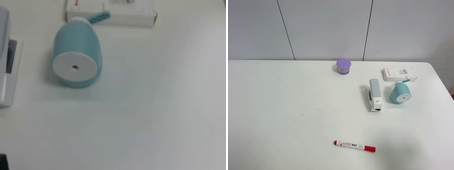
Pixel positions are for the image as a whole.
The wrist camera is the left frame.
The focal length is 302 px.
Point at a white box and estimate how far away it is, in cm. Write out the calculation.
Location: (112, 5)
Opposite edges: (66, 3), (155, 7)
Size in the image = √((155 - 66)² + (7 - 3)²) = 89 px
Real size ≈ 15.1 cm
Depth = focal length × real size / size in the image = 302 × 15.1 / 89 = 51.2 cm
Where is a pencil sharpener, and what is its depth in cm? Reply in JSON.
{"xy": [76, 55], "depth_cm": 38.0}
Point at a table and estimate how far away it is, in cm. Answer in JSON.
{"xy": [169, 120], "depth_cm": 43.5}
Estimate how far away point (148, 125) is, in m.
0.427
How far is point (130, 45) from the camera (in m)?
0.514
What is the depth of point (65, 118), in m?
0.422
